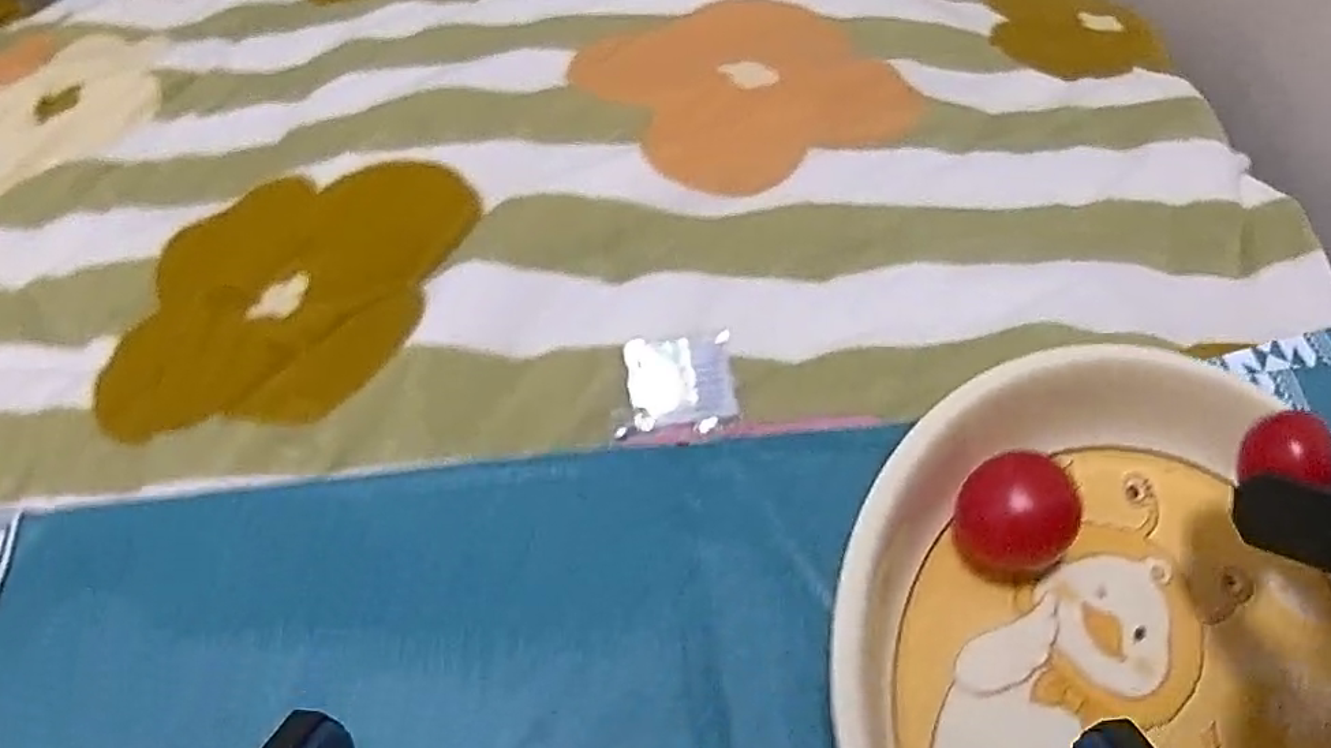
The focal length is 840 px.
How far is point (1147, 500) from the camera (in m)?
0.23
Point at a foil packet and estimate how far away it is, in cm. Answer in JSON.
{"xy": [677, 376], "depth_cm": 48.6}
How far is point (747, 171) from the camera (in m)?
0.59
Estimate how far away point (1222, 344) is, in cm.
52.0
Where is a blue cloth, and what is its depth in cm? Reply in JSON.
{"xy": [516, 629], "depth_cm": 21.0}
